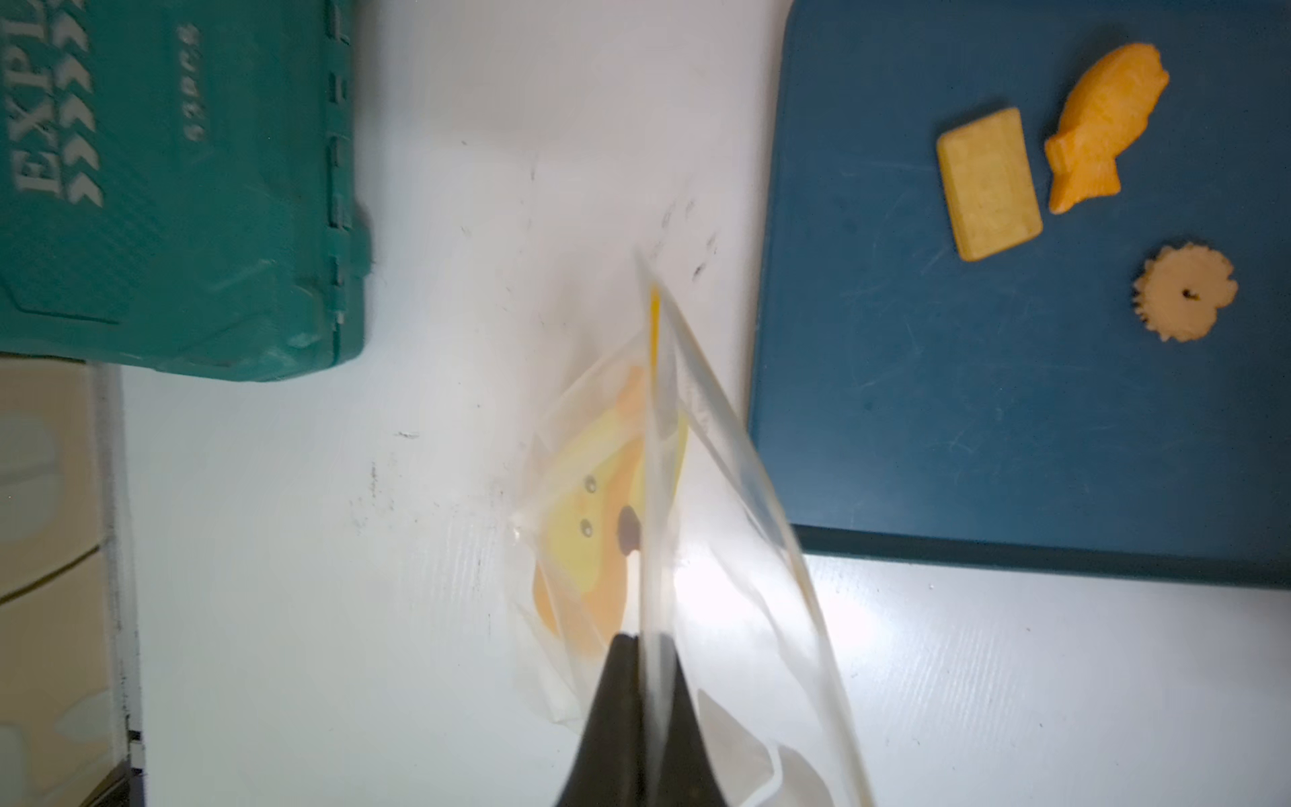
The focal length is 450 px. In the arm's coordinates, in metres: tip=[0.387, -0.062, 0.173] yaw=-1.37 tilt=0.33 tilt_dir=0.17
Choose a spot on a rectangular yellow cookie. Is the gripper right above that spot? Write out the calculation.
Rectangular yellow cookie: at (988, 186)
Going straight down, the gripper lands at: (640, 457)
Error right in the image: about 0.162 m
Error up in the image: about 0.126 m
Image right, in the arm's axes = (cos(yaw), sin(yaw)) = (cos(-1.37), sin(-1.37)) = (0.199, -0.980)
Image up, in the arm's axes = (-sin(yaw), cos(yaw)) = (0.980, 0.199)
Move = error right * image right + error up * image up = 0.162 * (0.199, -0.980) + 0.126 * (0.980, 0.199) = (0.156, -0.134) m
Goal = tip + move = (0.387, -0.062) + (0.156, -0.134) = (0.543, -0.196) m
Distance to move = sqrt(0.156^2 + (-0.134)^2) = 0.206 m
Lined up (within 0.02 m)? 0.206 >= 0.02, so no
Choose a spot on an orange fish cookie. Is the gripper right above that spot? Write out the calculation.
Orange fish cookie: at (1113, 96)
Going straight down, the gripper lands at: (640, 457)
Error right in the image: about 0.207 m
Error up in the image: about 0.158 m
Image right, in the arm's axes = (cos(yaw), sin(yaw)) = (cos(-1.37), sin(-1.37)) = (0.199, -0.980)
Image up, in the arm's axes = (-sin(yaw), cos(yaw)) = (0.980, 0.199)
Move = error right * image right + error up * image up = 0.207 * (0.199, -0.980) + 0.158 * (0.980, 0.199) = (0.196, -0.171) m
Goal = tip + move = (0.387, -0.062) + (0.196, -0.171) = (0.583, -0.233) m
Distance to move = sqrt(0.196^2 + (-0.171)^2) = 0.260 m
Lined up (within 0.02 m)? 0.260 >= 0.02, so no
